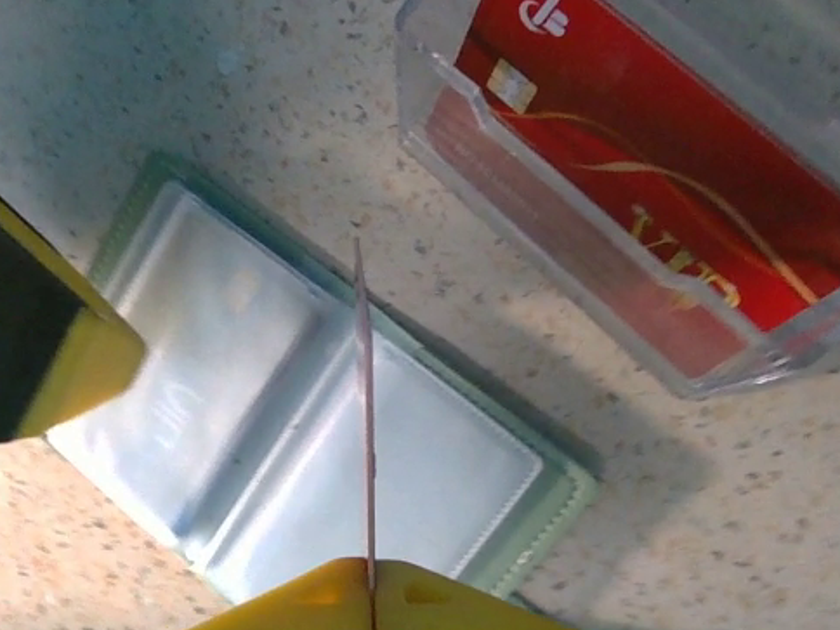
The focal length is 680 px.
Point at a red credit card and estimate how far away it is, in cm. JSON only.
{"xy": [700, 184], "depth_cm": 13.0}
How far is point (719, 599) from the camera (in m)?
0.169
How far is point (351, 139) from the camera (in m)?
0.190
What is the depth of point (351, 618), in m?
0.072
